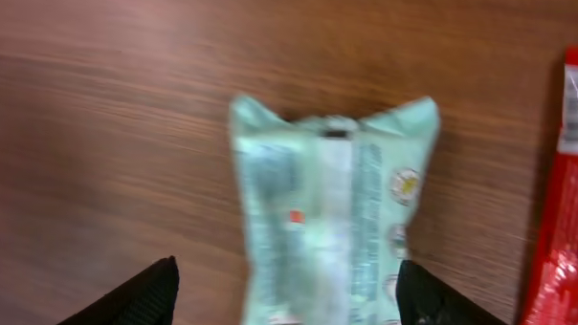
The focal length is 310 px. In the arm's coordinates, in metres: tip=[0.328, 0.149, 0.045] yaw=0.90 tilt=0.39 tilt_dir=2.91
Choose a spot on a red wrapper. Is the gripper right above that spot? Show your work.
Red wrapper: at (567, 209)
Spot straight below the gripper: (299, 243)
Error right in the picture ~ 0.104 m
Error up in the picture ~ 0.015 m
Picture right, in the arm's axes = (cos(yaw), sin(yaw)) = (cos(0.90), sin(0.90)) = (0.622, 0.783)
Picture up, in the arm's axes = (-sin(yaw), cos(yaw)) = (-0.783, 0.622)
Move = error right * picture right + error up * picture up = 0.104 * (0.622, 0.783) + 0.015 * (-0.783, 0.622) = (0.053, 0.091) m
Target = tip + move = (0.328, 0.149) + (0.053, 0.091) = (0.381, 0.240) m
Distance to move = sqrt(0.053**2 + 0.091**2) = 0.105 m
Lined up (within 0.02 m)? 0.105 >= 0.02, so no
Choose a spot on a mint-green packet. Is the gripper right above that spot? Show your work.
Mint-green packet: at (328, 229)
Spot straight below the gripper: (299, 243)
Error right in the picture ~ 0.011 m
Error up in the picture ~ 0.007 m
Picture right, in the arm's axes = (cos(yaw), sin(yaw)) = (cos(0.90), sin(0.90)) = (0.622, 0.783)
Picture up, in the arm's axes = (-sin(yaw), cos(yaw)) = (-0.783, 0.622)
Move = error right * picture right + error up * picture up = 0.011 * (0.622, 0.783) + 0.007 * (-0.783, 0.622) = (0.001, 0.013) m
Target = tip + move = (0.328, 0.149) + (0.001, 0.013) = (0.329, 0.162) m
Distance to move = sqrt(0.001**2 + 0.013**2) = 0.013 m
Lined up (within 0.02 m)? 0.013 < 0.02, so yes
